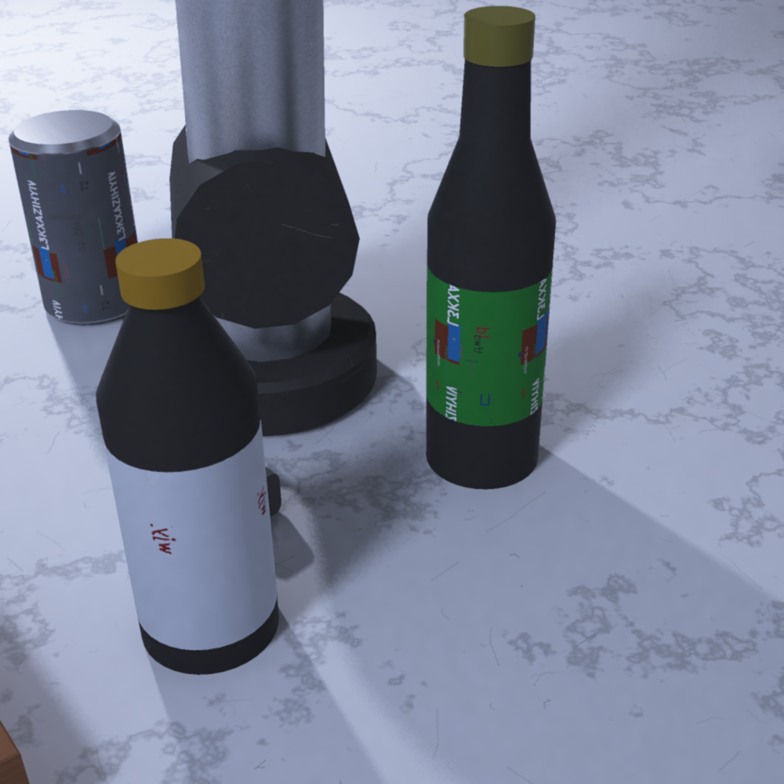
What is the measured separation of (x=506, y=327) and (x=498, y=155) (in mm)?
81

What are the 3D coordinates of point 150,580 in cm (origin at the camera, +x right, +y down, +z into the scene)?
(-9.7, 7.6, 45.0)

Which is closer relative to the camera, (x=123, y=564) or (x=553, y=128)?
(x=123, y=564)

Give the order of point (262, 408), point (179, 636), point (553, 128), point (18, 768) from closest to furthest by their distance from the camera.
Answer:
point (18, 768) → point (179, 636) → point (262, 408) → point (553, 128)

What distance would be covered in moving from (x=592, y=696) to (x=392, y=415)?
21.9 centimetres

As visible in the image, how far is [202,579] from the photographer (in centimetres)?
44.5

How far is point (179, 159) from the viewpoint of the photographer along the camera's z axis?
0.594m

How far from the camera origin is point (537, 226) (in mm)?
503

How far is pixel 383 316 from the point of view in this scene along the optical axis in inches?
28.52

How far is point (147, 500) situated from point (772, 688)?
0.874 feet

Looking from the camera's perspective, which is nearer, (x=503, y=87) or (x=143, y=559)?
(x=143, y=559)

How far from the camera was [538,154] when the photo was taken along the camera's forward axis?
95.0 cm

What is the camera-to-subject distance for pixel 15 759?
1.264ft

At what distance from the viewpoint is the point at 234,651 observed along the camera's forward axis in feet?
1.547

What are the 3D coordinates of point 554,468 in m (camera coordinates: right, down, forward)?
(0.086, 0.040, 0.589)

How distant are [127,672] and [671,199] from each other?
0.579 m

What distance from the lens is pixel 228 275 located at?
0.565m

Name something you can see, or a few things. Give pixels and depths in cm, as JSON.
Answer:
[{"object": "can", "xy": [75, 211], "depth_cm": 67.1}]
